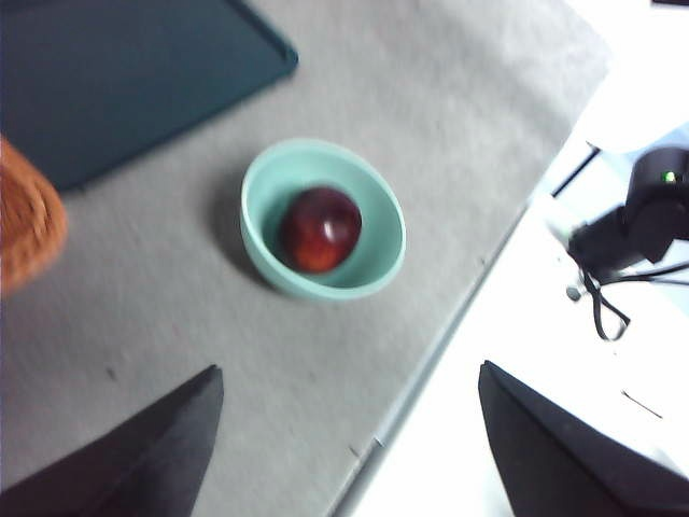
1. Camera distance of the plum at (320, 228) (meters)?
Close to 0.333 meters.
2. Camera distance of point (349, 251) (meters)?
Close to 0.354 meters.
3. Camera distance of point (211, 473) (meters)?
Close to 0.283 meters.
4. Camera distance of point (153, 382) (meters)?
Close to 0.290 meters.
